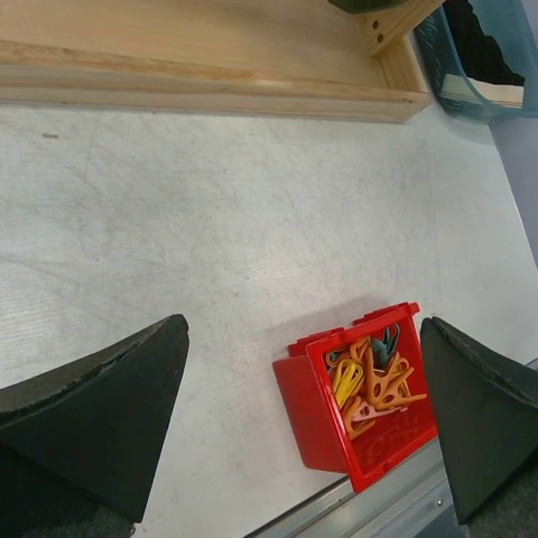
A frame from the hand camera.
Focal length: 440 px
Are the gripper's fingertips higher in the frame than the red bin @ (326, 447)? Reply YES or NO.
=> YES.
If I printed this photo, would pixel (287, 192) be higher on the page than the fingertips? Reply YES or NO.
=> YES.
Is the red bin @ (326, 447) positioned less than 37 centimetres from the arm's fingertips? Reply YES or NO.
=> YES.
